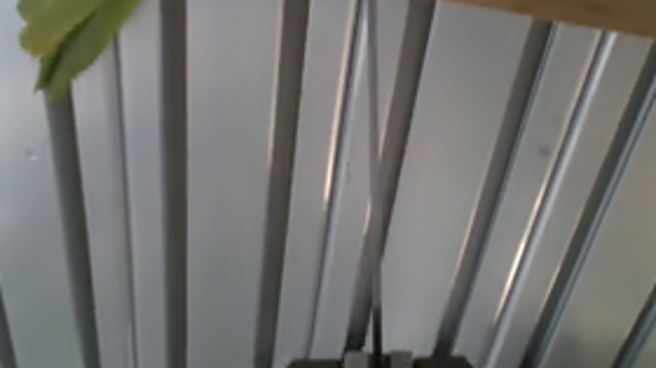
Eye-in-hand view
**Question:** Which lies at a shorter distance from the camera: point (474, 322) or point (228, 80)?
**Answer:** Point (228, 80).

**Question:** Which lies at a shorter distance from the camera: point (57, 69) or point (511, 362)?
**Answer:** Point (57, 69).

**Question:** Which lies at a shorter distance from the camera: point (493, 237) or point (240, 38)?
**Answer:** Point (240, 38).

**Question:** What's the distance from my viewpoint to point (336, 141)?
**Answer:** 37.7 cm.

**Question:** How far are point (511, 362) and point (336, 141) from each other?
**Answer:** 15.5 cm.

